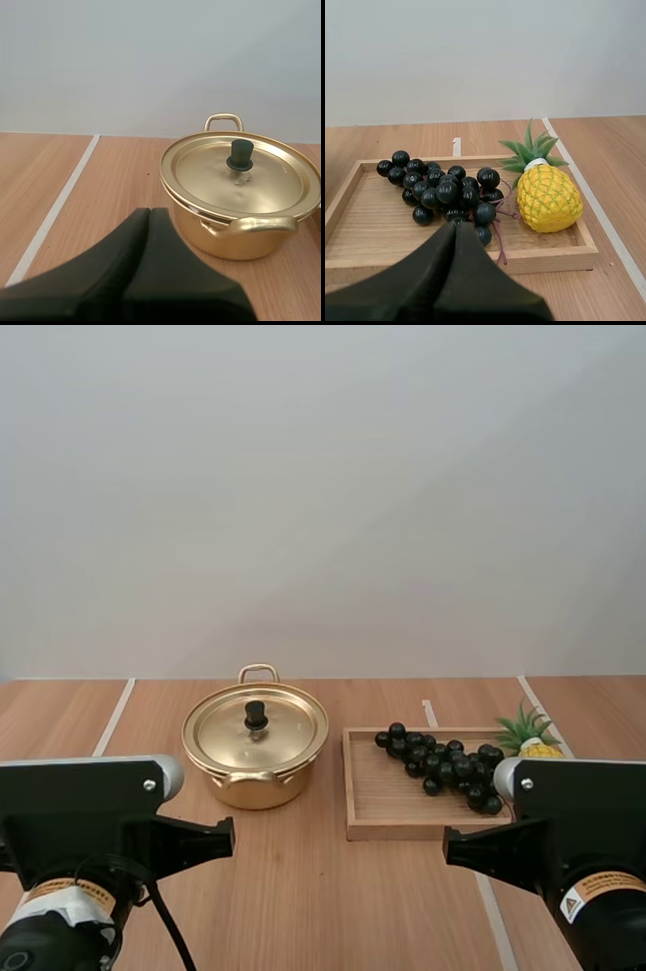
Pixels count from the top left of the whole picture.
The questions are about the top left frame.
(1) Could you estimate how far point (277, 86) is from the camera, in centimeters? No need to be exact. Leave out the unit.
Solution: 43
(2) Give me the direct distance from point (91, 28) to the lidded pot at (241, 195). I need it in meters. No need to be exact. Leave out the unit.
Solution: 0.34
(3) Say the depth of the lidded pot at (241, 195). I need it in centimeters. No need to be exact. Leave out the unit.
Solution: 25
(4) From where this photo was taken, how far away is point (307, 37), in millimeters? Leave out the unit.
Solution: 384
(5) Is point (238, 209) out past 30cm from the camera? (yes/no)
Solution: no
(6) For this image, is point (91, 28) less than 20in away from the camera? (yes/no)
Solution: yes
